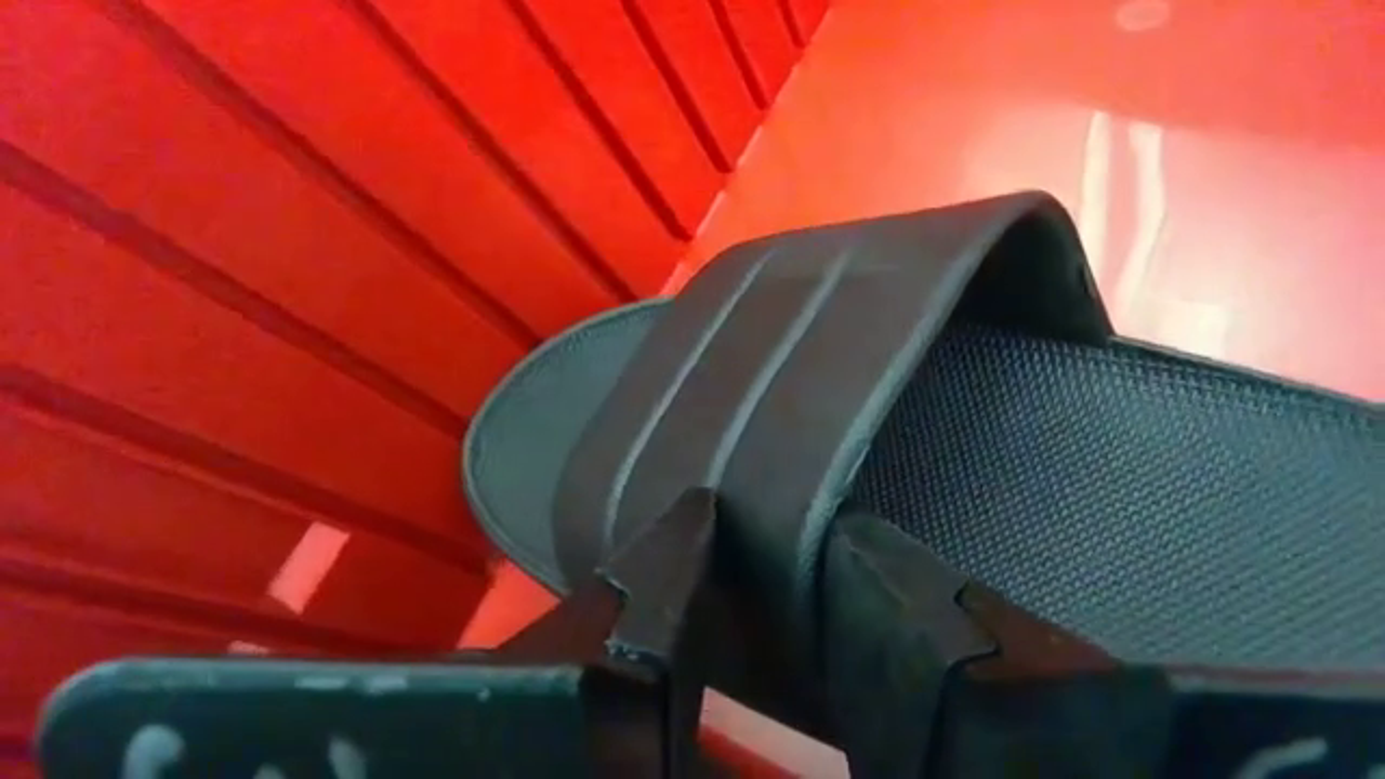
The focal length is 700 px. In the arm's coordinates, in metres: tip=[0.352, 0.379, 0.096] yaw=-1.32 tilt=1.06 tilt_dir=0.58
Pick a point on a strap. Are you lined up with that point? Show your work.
Strap: at (771, 366)
Going straight down, the gripper lands at: (763, 518)
Error right in the picture ≈ 0.007 m
Error up in the picture ≈ 0.022 m
Picture right, in the arm's axes = (cos(yaw), sin(yaw)) = (cos(-1.32), sin(-1.32)) = (0.248, -0.969)
Picture up, in the arm's axes = (-sin(yaw), cos(yaw)) = (0.969, 0.248)
Move = error right · picture right + error up · picture up = 0.007 · (0.248, -0.969) + 0.022 · (0.969, 0.248) = (0.023, -0.001) m
Target = tip + move = (0.352, 0.379) + (0.023, -0.001) = (0.375, 0.378) m
Distance to move = √(0.023² + (-0.001)²) = 0.023 m
Lined up (within 0.02 m)? 0.023 ≥ 0.02, so no
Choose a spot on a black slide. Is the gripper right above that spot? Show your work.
Black slide: at (888, 371)
Going straight down, the gripper lands at: (763, 518)
Error right in the picture ≈ 0.026 m
Error up in the picture ≈ 0.010 m
Picture right, in the arm's axes = (cos(yaw), sin(yaw)) = (cos(-1.32), sin(-1.32)) = (0.248, -0.969)
Picture up, in the arm's axes = (-sin(yaw), cos(yaw)) = (0.969, 0.248)
Move = error right · picture right + error up · picture up = 0.026 · (0.248, -0.969) + 0.010 · (0.969, 0.248) = (0.016, -0.023) m
Target = tip + move = (0.352, 0.379) + (0.016, -0.023) = (0.368, 0.356) m
Distance to move = √(0.016² + (-0.023)²) = 0.028 m
Lined up (within 0.02 m)? 0.028 ≥ 0.02, so no
